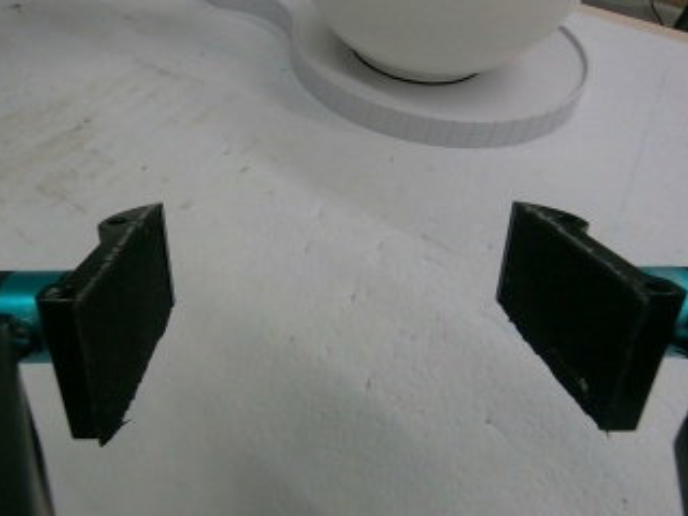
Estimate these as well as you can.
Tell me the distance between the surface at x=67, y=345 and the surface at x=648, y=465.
Approximately 0.158 meters.
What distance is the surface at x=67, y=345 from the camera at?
Approximately 0.067 meters.
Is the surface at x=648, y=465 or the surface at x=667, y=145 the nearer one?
The surface at x=648, y=465.
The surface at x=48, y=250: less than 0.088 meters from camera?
No.
